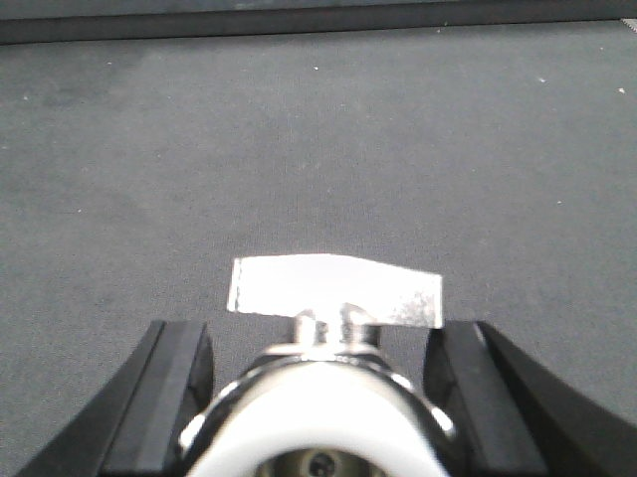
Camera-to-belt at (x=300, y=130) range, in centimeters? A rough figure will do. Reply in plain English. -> It's 64 centimetres away.
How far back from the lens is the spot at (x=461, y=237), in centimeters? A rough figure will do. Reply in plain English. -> It's about 49 centimetres away.
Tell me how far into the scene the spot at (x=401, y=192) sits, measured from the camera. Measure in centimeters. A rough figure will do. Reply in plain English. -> 54 centimetres, roughly.
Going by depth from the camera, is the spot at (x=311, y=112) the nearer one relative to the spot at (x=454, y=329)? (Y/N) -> N
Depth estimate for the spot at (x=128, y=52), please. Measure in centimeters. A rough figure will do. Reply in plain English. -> Depth: 81 centimetres.
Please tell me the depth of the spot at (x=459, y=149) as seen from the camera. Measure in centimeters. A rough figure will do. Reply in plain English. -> The depth is 59 centimetres.
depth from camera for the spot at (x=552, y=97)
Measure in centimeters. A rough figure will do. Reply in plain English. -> Estimated at 66 centimetres.
